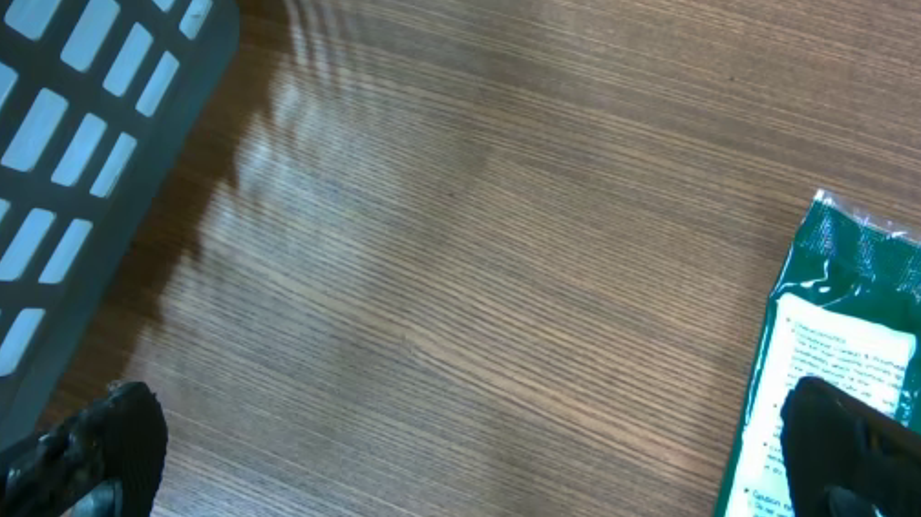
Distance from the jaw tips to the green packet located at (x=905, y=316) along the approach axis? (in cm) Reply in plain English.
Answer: The axial distance from the jaws to the green packet located at (x=905, y=316) is 12.1 centimeters.
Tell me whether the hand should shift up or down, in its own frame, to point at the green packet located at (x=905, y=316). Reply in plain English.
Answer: To aim directly at the green packet located at (x=905, y=316), the end effector must shift, in its own frame, down.
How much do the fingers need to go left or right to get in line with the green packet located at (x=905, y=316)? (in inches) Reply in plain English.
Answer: With respect to the gripper tips, the lateral displacement of the green packet located at (x=905, y=316) is 6.8 inches to the right.
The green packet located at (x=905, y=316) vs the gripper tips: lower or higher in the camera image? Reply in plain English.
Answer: In the camera image, the green packet located at (x=905, y=316) appears higher than the gripper tips.
